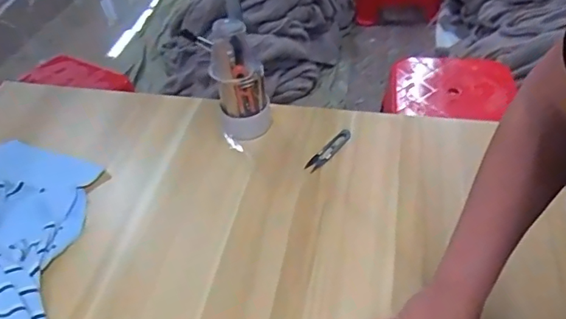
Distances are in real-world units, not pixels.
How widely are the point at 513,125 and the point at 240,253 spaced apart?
38.0cm

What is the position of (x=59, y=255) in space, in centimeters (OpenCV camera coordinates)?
(-29.7, 12.8, 65.0)

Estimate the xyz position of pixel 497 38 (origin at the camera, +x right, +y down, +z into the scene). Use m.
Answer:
(0.818, -0.461, 1.863)

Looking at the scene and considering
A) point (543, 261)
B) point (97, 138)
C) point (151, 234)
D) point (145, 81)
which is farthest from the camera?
point (145, 81)

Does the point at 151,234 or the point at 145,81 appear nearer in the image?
the point at 151,234

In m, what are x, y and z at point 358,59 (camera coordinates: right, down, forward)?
(0.344, -0.459, 2.238)

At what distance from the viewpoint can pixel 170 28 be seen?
2.436 m

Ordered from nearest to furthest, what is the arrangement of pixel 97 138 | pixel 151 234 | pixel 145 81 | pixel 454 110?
pixel 151 234 → pixel 97 138 → pixel 454 110 → pixel 145 81

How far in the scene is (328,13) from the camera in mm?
2247

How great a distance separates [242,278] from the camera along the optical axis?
626mm

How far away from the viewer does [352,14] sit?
7.910 ft

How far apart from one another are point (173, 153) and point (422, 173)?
15.79 inches

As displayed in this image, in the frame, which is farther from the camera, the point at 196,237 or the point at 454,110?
the point at 454,110

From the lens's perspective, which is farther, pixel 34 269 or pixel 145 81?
pixel 145 81

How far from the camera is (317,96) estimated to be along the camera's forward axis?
2.082 m

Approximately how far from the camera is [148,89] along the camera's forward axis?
80.35 inches

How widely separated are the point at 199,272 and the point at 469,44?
173.7cm

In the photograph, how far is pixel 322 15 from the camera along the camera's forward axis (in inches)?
87.47

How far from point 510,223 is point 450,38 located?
85.97 inches

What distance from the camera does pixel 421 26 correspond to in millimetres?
2437

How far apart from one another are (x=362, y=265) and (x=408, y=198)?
0.138 m

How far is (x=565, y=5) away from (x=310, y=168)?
1431 millimetres

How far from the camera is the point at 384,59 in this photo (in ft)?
7.468
